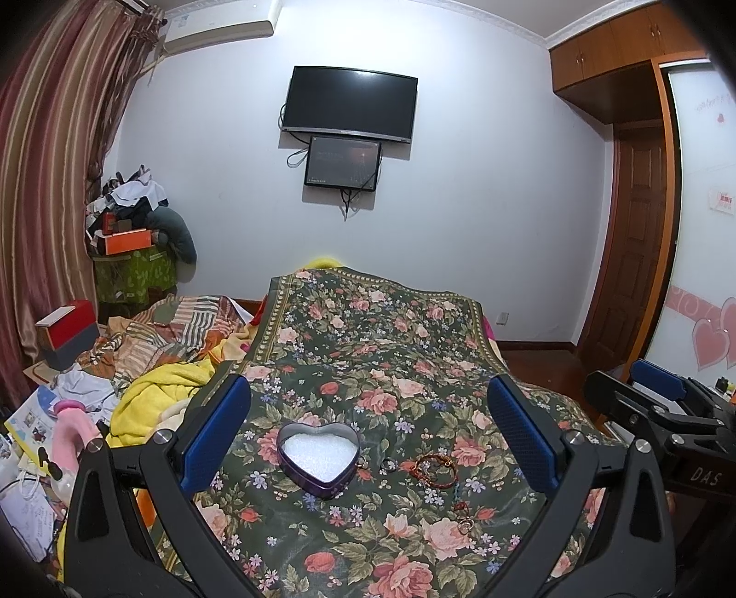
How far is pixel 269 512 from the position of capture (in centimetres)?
21.1

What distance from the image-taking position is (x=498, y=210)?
159.8 centimetres

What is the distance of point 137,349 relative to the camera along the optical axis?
2.029ft

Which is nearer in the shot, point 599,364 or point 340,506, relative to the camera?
point 340,506

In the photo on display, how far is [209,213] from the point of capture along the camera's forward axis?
1.46 metres

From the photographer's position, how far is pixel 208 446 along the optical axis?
0.229 feet

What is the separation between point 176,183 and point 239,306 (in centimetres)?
106.7

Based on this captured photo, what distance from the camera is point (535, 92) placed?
133.4cm

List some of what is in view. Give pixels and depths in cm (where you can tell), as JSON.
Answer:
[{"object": "heart-shaped tin", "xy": [319, 460], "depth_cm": 27.9}, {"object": "floral bedspread", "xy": [382, 350], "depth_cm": 62.4}, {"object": "bracelet", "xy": [435, 469]}]

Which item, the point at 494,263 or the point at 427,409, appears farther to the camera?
the point at 494,263

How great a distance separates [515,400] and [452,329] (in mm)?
839

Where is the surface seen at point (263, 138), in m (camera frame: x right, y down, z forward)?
(-0.612, -0.908, 1.363)

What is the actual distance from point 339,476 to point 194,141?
73.65 inches

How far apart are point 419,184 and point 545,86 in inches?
52.49

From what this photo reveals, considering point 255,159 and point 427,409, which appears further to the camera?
point 255,159

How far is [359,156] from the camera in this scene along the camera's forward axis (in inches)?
54.31

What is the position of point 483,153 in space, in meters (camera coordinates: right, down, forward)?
(0.698, -0.873, 1.478)

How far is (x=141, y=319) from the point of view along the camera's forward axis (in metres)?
0.86
